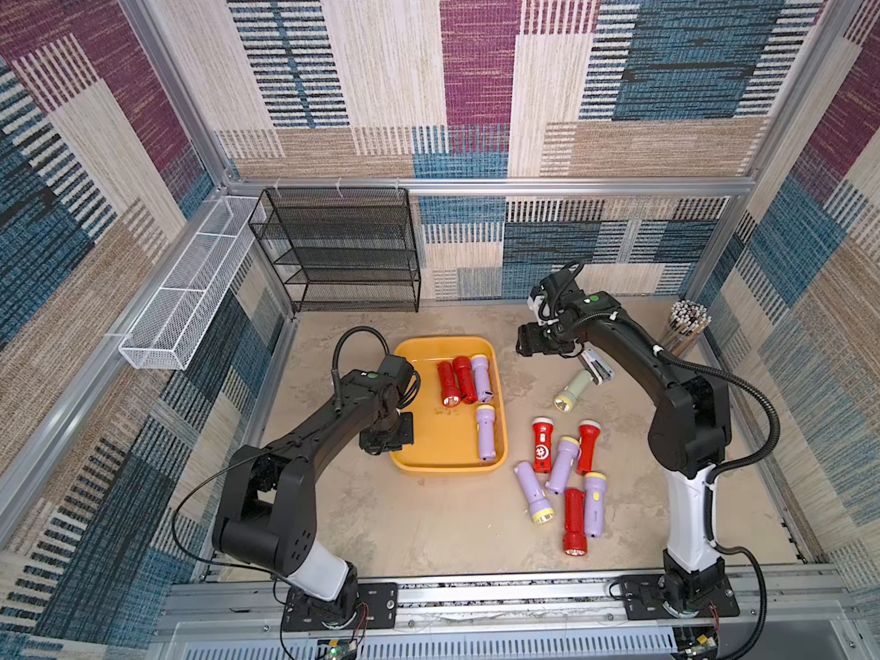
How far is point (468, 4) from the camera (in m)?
0.705
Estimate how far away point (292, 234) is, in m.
1.067
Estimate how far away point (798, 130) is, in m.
0.838
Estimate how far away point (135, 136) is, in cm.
71.1
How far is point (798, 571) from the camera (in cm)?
79.1
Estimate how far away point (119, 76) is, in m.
0.679
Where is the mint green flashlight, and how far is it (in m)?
(564, 402), 0.980 m
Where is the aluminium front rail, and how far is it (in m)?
(824, 614), 0.738 m
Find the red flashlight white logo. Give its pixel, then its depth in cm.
(542, 428), 93.6 cm
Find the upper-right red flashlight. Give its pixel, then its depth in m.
(588, 432), 0.926 m
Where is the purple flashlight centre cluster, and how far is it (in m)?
(567, 451), 0.900 m
